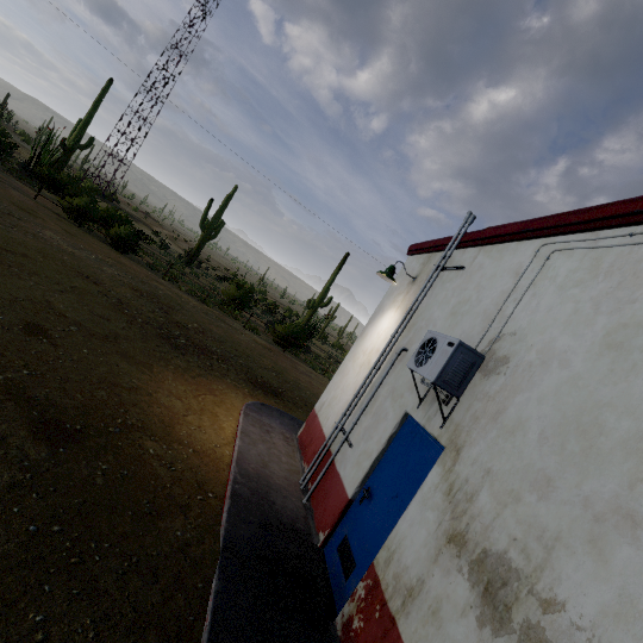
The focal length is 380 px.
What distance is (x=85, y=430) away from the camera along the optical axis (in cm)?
462

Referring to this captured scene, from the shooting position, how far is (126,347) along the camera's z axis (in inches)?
307

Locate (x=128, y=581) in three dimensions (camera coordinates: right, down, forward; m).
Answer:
(-1.60, 2.16, 3.14)

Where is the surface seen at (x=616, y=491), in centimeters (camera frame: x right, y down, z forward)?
(181, 105, 231)

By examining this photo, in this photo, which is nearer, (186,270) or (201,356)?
(201,356)

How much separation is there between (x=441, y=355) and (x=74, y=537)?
151 inches

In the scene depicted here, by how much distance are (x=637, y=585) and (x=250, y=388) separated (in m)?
8.85

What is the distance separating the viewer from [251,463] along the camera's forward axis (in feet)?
20.4

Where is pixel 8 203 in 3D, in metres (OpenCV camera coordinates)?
(-12.27, -4.63, 15.17)

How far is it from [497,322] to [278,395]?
7760 millimetres

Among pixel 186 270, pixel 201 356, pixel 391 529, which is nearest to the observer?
pixel 391 529

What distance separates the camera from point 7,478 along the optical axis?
338 centimetres

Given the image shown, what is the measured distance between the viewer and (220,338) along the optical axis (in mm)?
13388

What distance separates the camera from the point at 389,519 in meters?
4.19

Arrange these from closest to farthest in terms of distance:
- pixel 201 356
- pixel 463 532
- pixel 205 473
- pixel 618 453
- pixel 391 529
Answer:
pixel 618 453, pixel 463 532, pixel 391 529, pixel 205 473, pixel 201 356

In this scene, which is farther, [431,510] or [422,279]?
[422,279]

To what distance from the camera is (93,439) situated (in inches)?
179

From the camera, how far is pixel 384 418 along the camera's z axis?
5.43 meters

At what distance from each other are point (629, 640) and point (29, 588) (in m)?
3.69

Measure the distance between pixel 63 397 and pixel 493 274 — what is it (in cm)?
581

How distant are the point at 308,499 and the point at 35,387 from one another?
421 centimetres

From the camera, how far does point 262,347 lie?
17.9 m

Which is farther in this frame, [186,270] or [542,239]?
[186,270]
